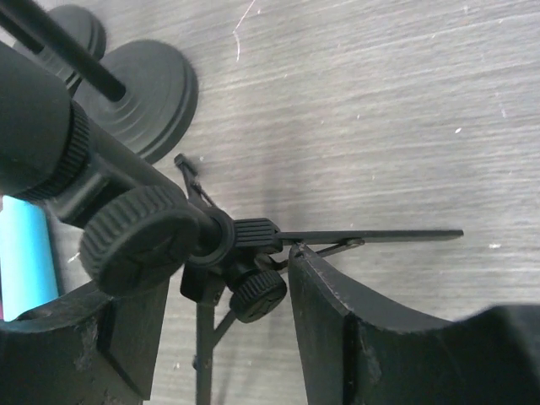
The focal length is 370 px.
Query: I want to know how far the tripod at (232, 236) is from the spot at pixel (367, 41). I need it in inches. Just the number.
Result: 7.0
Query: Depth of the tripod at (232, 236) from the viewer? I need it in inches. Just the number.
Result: 5.0
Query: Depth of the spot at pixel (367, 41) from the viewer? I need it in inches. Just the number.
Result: 9.4
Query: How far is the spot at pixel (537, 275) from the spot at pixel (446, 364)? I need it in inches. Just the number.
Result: 6.4
